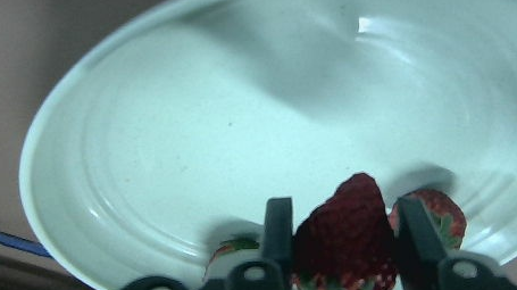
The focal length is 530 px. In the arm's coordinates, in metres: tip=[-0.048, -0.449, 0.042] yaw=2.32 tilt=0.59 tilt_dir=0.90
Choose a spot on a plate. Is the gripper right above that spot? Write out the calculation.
Plate: at (283, 79)
Going straight down, the gripper lands at: (331, 127)
Offset right in the image ≈ -0.016 m
Offset up in the image ≈ 0.027 m
Image right, in the arm's axes = (cos(yaw), sin(yaw)) = (cos(2.32), sin(2.32)) = (-0.681, 0.732)
Image up, in the arm's axes = (-sin(yaw), cos(yaw)) = (-0.732, -0.681)
Move = offset right × image right + offset up × image up = -0.016 × (-0.681, 0.732) + 0.027 × (-0.732, -0.681) = (-0.009, -0.030) m
Goal = tip + move = (-0.048, -0.449) + (-0.009, -0.030) = (-0.057, -0.479) m
Distance to move = √((-0.009)² + (-0.030)²) = 0.031 m
Lined up (within 0.02 m)? 0.031 ≥ 0.02, so no
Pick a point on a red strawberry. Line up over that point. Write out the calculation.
Red strawberry: at (343, 268)
Going straight down, the gripper lands at: (331, 127)
Offset right in the image ≈ -0.004 m
Offset up in the image ≈ 0.016 m (as if seen from straight overhead; perspective puts the point's pixel below the landing spot)
Image right, in the arm's axes = (cos(yaw), sin(yaw)) = (cos(2.32), sin(2.32)) = (-0.681, 0.732)
Image up, in the arm's axes = (-sin(yaw), cos(yaw)) = (-0.732, -0.681)
Move = offset right × image right + offset up × image up = -0.004 × (-0.681, 0.732) + 0.016 × (-0.732, -0.681) = (-0.009, -0.014) m
Goal = tip + move = (-0.048, -0.449) + (-0.009, -0.014) = (-0.057, -0.463) m
Distance to move = √((-0.009)² + (-0.014)²) = 0.017 m
Lined up already (within 0.02 m)? 0.017 < 0.02, so yes
